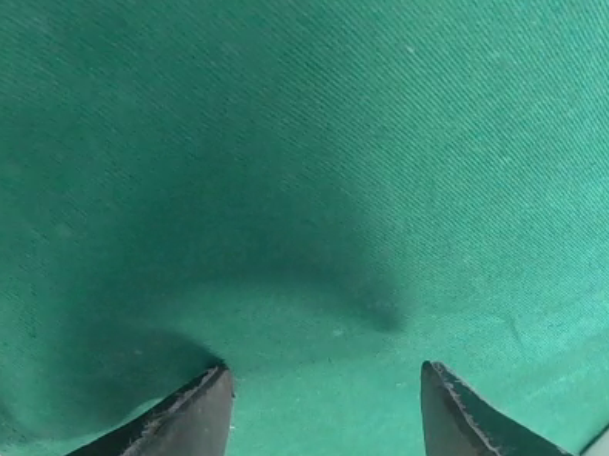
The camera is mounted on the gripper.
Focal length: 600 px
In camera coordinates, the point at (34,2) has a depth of 80mm.
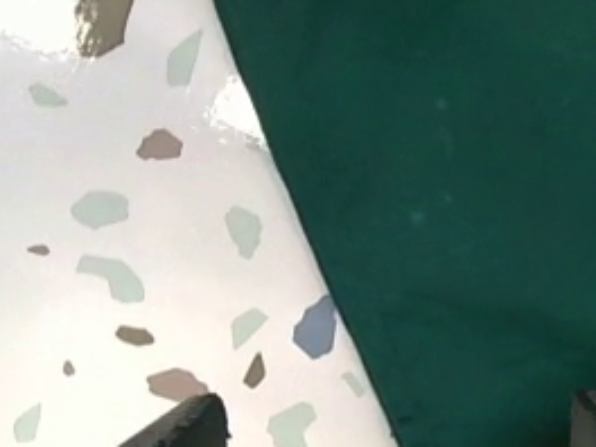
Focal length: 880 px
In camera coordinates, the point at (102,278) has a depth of 248mm.
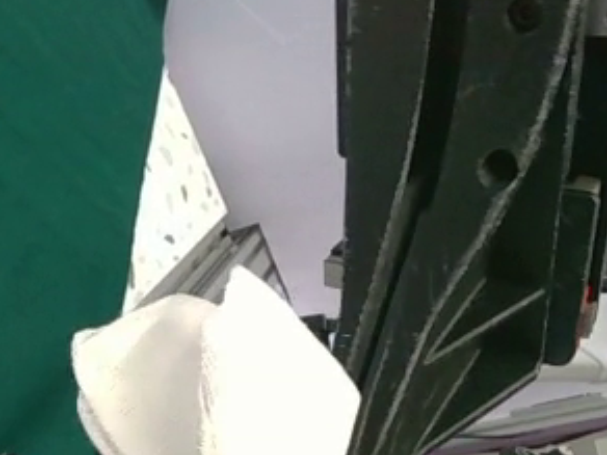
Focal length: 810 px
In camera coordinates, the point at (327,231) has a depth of 877mm.
